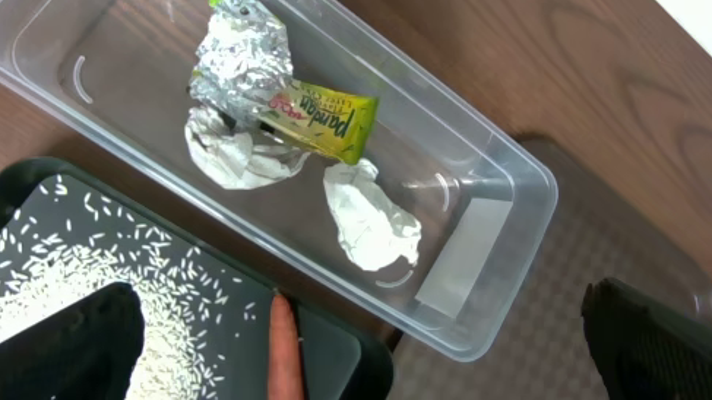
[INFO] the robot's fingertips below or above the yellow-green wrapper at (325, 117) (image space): below
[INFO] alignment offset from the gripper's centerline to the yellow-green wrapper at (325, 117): left 2.3 centimeters, down 5.7 centimeters
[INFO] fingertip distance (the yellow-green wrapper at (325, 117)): 23.3 centimeters
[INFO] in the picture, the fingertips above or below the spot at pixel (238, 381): above
